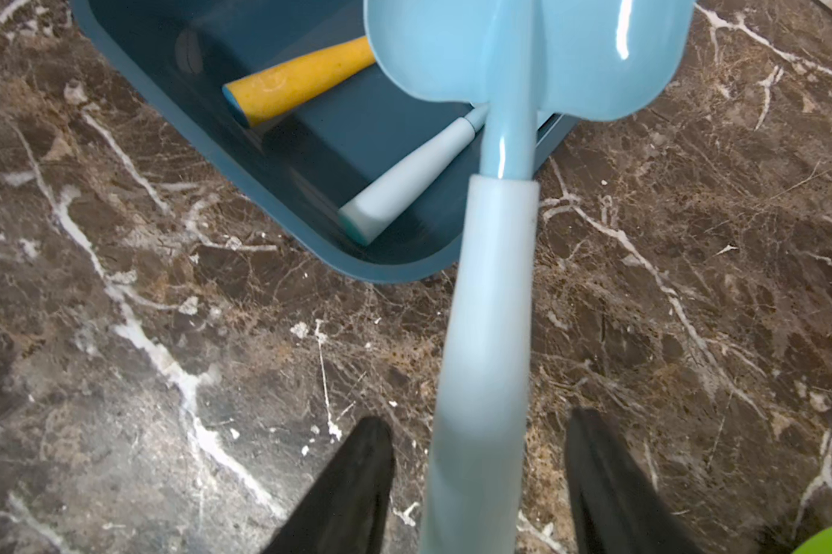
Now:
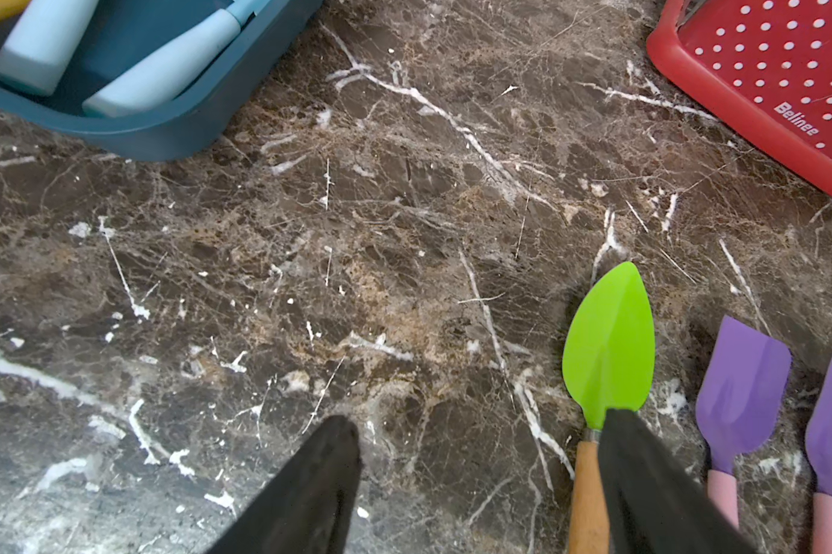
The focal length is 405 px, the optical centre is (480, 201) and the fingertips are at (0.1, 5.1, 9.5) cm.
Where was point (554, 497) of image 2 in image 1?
out of view
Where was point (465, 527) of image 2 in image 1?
out of view
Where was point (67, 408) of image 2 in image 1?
[260, 516]
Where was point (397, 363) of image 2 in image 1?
out of view
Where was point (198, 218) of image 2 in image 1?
[397, 341]
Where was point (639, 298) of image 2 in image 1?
out of view
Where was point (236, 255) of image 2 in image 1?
[425, 390]
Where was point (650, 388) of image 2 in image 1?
out of view
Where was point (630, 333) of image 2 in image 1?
out of view
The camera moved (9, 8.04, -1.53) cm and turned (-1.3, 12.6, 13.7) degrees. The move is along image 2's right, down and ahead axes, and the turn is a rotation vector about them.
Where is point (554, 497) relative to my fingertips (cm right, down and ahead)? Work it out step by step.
In image 1: out of view, so can't triangulate
Depth ≈ 26.0 cm
Right of the camera ≈ 4.8 cm
Down from the camera ≈ 17.8 cm
From the fingertips = (right, down, depth) − fingertips = (4.8, 17.8, 26.0) − (0.1, 5.1, 9.5) = (4.7, 12.7, 16.5) cm
Between the fingers? no
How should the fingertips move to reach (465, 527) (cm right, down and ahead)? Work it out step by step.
In image 1: out of view, so can't triangulate
Depth ≈ 24.0 cm
Right of the camera ≈ -0.9 cm
Down from the camera ≈ 18.1 cm
From the fingertips = (right, down, depth) − fingertips = (-0.9, 18.1, 24.0) − (0.1, 5.1, 9.5) = (-1.0, 13.0, 14.5) cm
Between the fingers? no
